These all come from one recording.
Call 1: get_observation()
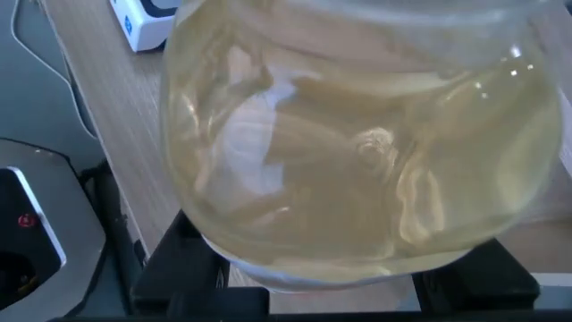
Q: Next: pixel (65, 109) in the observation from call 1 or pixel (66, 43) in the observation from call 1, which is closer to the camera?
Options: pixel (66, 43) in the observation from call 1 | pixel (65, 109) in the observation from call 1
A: pixel (66, 43) in the observation from call 1
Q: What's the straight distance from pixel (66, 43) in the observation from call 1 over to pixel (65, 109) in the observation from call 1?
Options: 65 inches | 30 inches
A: 30 inches
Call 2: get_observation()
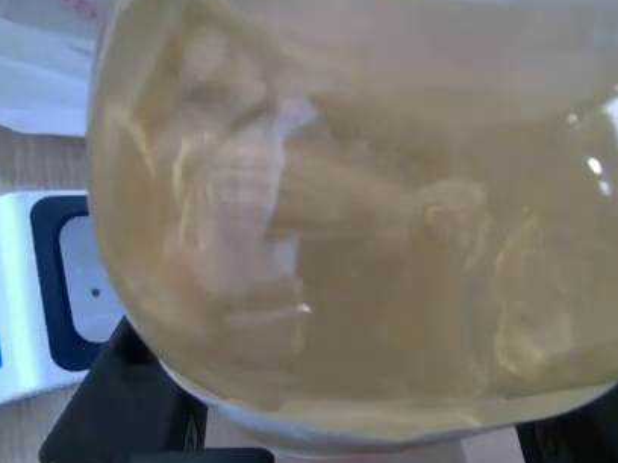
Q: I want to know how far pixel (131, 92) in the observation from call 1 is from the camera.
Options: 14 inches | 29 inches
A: 14 inches
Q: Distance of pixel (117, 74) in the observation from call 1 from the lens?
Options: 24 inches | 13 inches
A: 13 inches
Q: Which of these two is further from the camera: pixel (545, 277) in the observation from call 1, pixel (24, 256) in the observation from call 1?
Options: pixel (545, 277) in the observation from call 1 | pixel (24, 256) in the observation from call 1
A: pixel (24, 256) in the observation from call 1
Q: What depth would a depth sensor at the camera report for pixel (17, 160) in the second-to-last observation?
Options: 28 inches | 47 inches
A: 28 inches
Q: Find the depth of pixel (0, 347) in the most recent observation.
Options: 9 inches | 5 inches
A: 9 inches
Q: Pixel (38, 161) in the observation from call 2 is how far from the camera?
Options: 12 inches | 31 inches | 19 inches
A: 12 inches
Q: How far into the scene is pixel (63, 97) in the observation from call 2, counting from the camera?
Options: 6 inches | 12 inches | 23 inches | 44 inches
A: 12 inches
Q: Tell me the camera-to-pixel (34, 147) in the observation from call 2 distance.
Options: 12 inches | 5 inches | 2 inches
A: 12 inches
